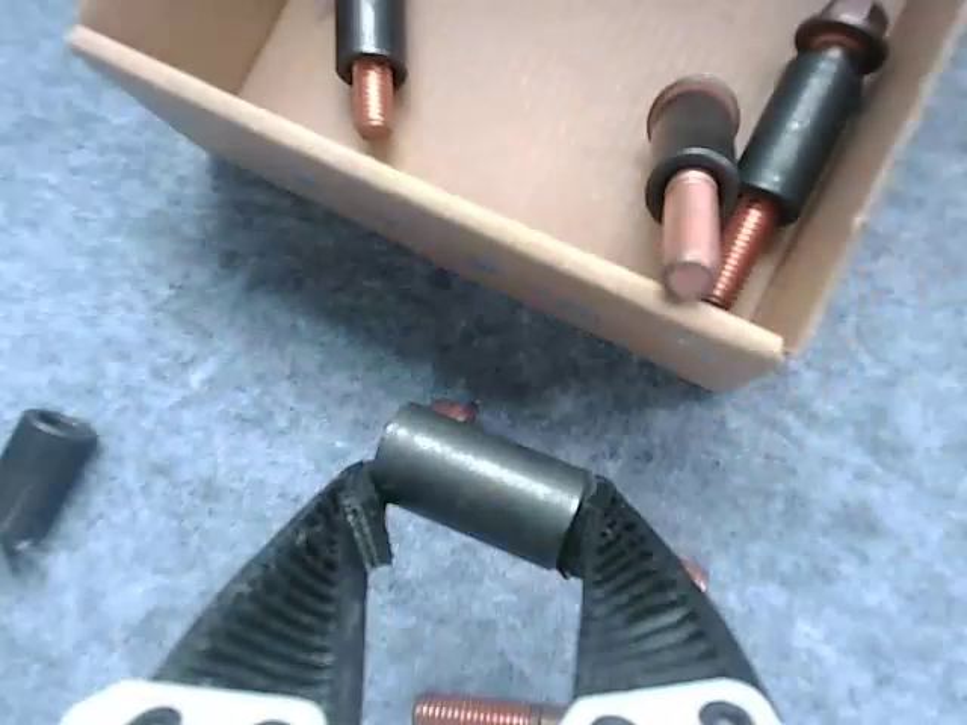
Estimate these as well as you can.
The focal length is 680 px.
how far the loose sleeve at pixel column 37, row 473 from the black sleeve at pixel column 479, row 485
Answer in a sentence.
In the real scene, the loose sleeve at pixel column 37, row 473 and the black sleeve at pixel column 479, row 485 are separated by 12.3 cm, point to point.
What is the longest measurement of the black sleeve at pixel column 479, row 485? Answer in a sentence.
Judging from the image, the black sleeve at pixel column 479, row 485 is about 3.5 cm long.
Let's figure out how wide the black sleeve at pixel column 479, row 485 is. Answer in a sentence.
Edge to edge, the black sleeve at pixel column 479, row 485 spans 1.7 cm.
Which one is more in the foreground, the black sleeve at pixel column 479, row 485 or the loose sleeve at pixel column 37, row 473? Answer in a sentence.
The black sleeve at pixel column 479, row 485 and the loose sleeve at pixel column 37, row 473 differ in depth, and the closer of them is the black sleeve.
